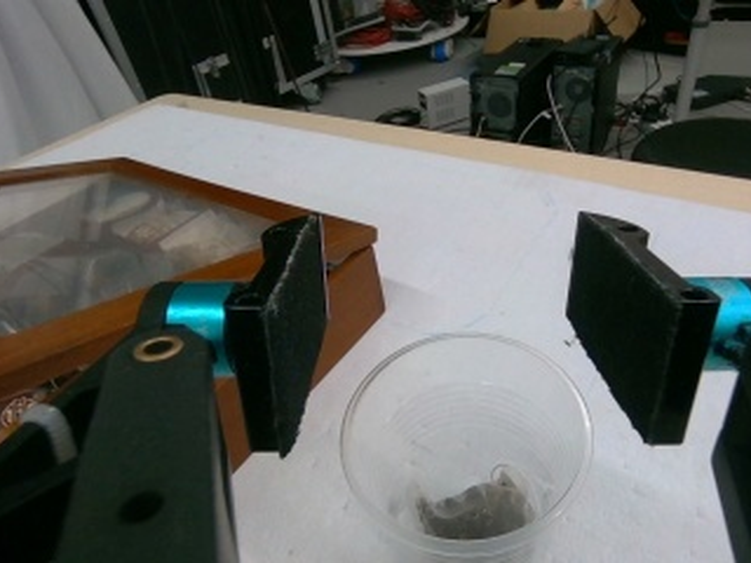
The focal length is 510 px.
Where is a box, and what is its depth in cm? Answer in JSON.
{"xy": [48, 242], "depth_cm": 33.4}
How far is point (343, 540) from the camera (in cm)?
21.4
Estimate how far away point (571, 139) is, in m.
1.705
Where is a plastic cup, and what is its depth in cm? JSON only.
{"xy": [468, 425], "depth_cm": 18.3}
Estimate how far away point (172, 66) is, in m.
1.911
